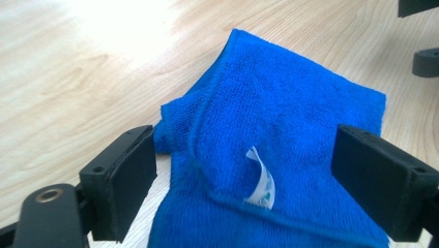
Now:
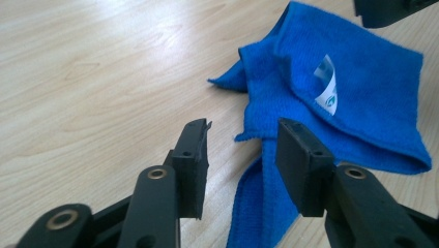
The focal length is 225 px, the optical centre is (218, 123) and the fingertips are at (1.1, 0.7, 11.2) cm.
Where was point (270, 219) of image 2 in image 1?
out of view
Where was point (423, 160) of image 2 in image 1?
[379, 244]
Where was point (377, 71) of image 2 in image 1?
[333, 126]
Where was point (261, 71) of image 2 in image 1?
[186, 143]
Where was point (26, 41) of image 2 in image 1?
out of view
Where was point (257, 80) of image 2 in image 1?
[183, 151]
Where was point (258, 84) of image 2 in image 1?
[183, 158]
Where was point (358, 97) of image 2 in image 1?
[309, 164]
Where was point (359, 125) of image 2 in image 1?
[306, 208]
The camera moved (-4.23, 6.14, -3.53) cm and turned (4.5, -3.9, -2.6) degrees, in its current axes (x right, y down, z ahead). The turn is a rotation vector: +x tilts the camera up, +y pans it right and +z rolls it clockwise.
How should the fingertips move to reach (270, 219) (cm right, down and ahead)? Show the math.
In image 1: out of view, so can't triangulate
Estimated depth ~ 12.4 cm
Right of the camera = (x - centre x) * depth / focal length = (270 - 218) * 12.4 / 225 = 2.9 cm
Down from the camera = (y - centre y) * depth / focal length = (219 - 123) * 12.4 / 225 = 5.3 cm
From the fingertips = (right, down, depth) - fingertips = (2.9, 5.3, 12.4) - (1.1, 0.7, 11.2) = (1.8, 4.6, 1.2) cm
Between the fingers? no
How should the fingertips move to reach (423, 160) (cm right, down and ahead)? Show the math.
In image 1: (379, 244)
Lens distortion: small
With the camera's turn undone = (379, 244) rotated by (-4.5, 3.9, 2.6) degrees = (406, 284)
Parallax in y = 284 - 160 = 124 px
Pixels from centre = 284 - 123 = 161 px
Depth = (focal length * move down - pixels from centre * move ahead) / parallax = (225 * 6.14 - 161 * (-3.53)) / 124 = (1381.5 - (-568.33)) / 124 = 1949.83 / 124 = 15.7 cm
Right of the camera ~ 14.5 cm
Down from the camera ~ 2.6 cm
From the fingertips = (right, down, depth) - fingertips = (14.5, 2.6, 15.7) - (1.1, 0.7, 11.2) = (13.4, 1.9, 4.5) cm
Between the fingers? no
